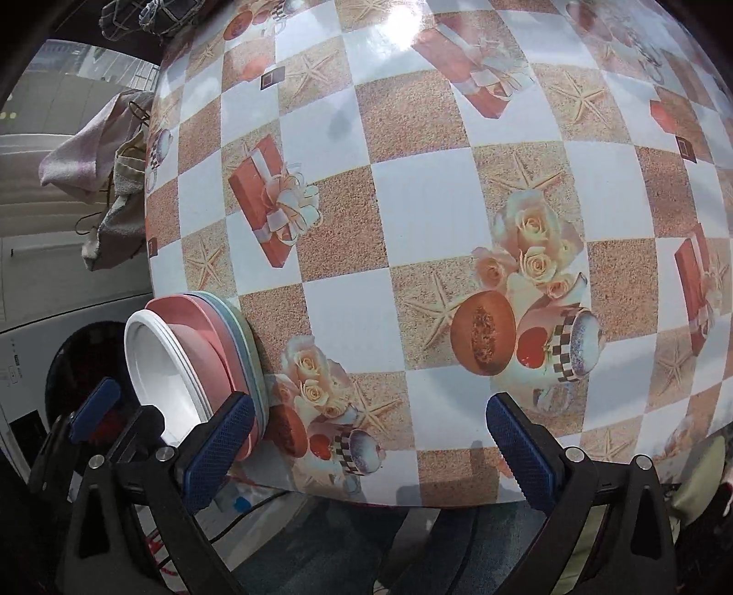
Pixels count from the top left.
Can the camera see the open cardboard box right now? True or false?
false
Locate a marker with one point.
not in this picture
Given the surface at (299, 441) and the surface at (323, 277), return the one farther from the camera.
the surface at (299, 441)
